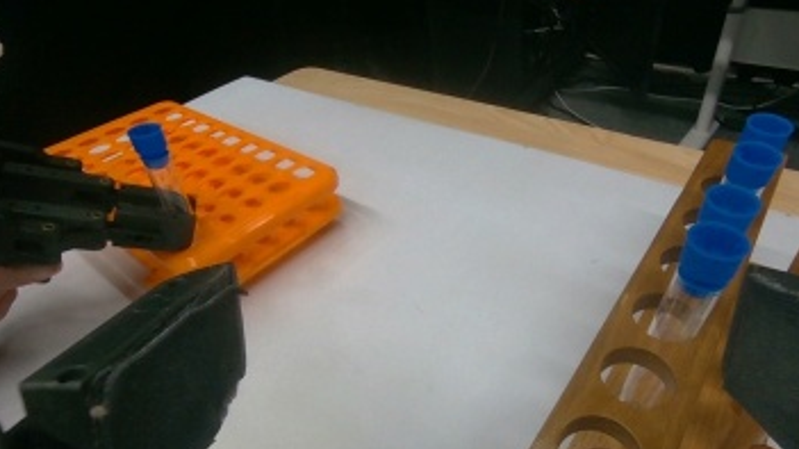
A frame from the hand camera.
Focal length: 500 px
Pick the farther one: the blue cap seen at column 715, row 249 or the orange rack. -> the orange rack
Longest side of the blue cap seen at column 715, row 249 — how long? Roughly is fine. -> 2 cm
